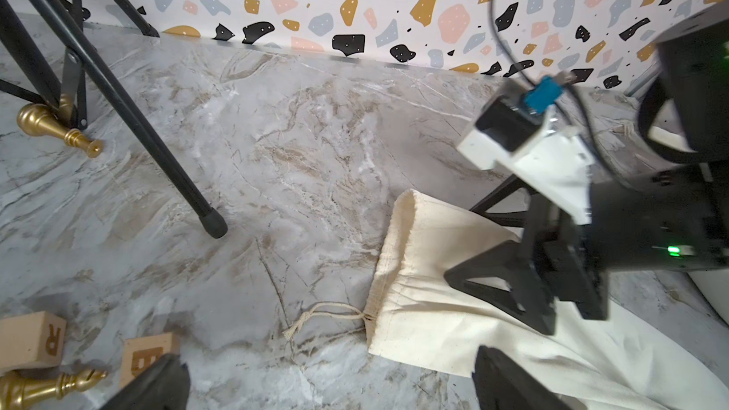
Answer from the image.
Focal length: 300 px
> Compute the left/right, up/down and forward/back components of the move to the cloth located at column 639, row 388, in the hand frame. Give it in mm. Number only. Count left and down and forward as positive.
-258, +158, +92
